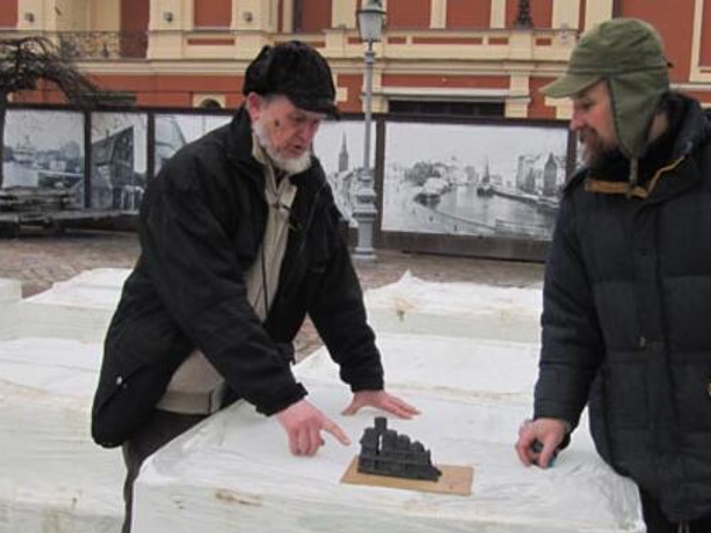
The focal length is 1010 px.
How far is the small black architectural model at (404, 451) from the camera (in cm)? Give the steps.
Edges: (358, 471), (440, 471)
Actual size ≈ 17.5 cm
Size in pixels = 440 − 358 = 82 px
Distance = focal length × actual size ÷ size in pixels = 1010 × 17.5 ÷ 82 = 215.5 cm
